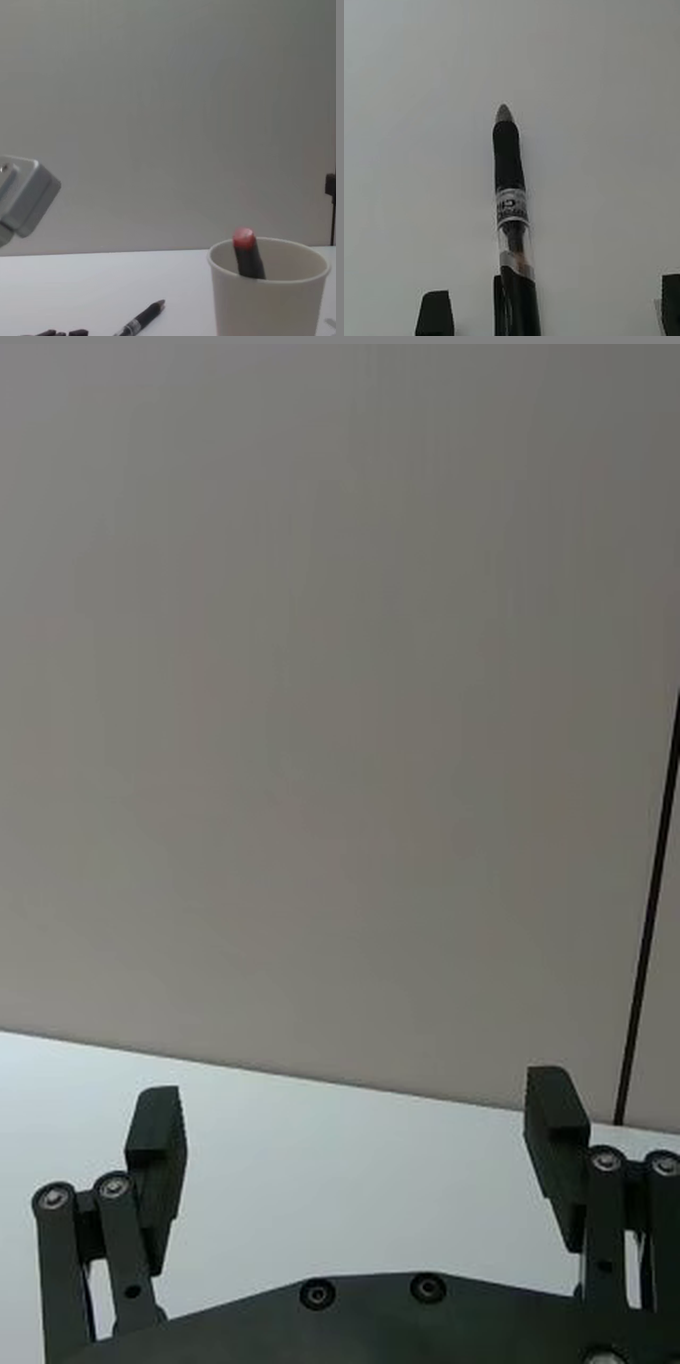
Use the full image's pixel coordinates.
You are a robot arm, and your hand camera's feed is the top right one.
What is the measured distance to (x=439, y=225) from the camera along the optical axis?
0.720ft

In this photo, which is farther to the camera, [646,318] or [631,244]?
[631,244]

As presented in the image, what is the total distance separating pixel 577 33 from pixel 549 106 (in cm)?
6.6

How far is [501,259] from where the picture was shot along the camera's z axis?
20.1cm

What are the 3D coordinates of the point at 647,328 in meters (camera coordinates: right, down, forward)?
(0.047, 0.055, 0.188)

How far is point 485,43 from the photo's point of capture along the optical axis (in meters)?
0.30

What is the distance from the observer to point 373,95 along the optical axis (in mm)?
270

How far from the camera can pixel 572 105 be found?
0.27m

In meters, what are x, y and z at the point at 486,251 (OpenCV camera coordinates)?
(-0.010, 0.032, 0.213)

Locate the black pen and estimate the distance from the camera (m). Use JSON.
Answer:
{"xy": [511, 218], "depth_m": 0.209}

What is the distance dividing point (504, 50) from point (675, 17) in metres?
0.11

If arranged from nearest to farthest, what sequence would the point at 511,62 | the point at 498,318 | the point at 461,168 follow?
the point at 498,318, the point at 461,168, the point at 511,62

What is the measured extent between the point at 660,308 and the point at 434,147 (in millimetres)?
118

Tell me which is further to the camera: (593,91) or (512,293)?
(593,91)

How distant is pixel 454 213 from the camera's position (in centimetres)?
22.3

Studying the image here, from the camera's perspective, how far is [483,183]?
9.22 inches

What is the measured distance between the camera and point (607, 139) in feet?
0.82
